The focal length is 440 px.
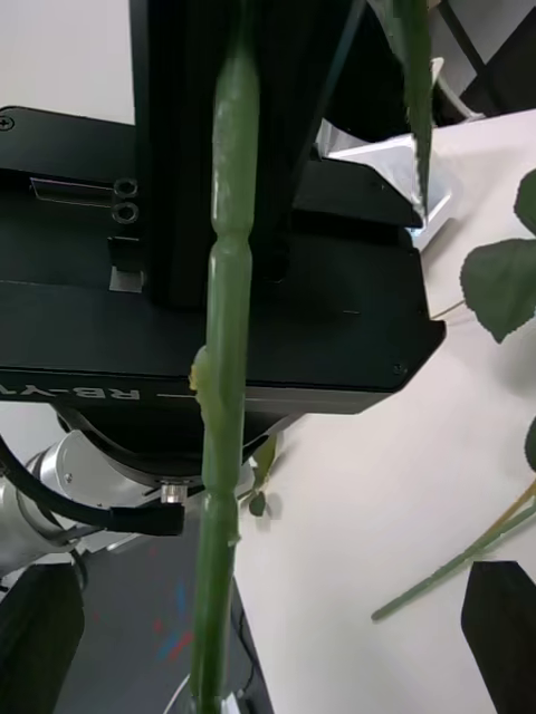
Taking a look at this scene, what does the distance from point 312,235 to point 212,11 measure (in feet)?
0.191

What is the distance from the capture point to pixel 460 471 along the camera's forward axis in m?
0.386

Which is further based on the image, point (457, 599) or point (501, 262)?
point (501, 262)

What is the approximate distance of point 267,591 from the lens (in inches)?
18.74

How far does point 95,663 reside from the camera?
206.9 centimetres

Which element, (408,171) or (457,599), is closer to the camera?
(457,599)

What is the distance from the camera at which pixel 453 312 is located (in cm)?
50.2

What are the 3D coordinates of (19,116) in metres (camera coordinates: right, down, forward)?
(-0.063, -0.063, 0.113)

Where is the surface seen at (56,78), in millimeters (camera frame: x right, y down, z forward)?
(-912, -1242, 1922)

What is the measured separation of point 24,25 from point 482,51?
7.806ft

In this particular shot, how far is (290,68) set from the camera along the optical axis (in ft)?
0.252

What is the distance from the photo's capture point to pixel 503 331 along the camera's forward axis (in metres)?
0.367

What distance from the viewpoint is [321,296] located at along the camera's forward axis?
113 millimetres

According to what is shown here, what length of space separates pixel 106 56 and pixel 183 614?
244.9cm

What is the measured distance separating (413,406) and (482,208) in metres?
0.297

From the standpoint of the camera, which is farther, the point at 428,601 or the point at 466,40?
the point at 466,40

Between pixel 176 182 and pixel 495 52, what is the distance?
327.7 centimetres

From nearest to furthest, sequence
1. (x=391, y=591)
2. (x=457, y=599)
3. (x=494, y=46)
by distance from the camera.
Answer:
1. (x=457, y=599)
2. (x=391, y=591)
3. (x=494, y=46)

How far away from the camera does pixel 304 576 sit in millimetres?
449

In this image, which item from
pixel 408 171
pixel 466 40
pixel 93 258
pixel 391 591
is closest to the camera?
pixel 93 258

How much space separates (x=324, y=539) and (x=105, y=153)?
1.425 ft

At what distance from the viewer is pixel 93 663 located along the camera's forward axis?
2.077 metres

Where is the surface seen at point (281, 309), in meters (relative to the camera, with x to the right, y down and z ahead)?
(0.005, -0.012, 0.109)
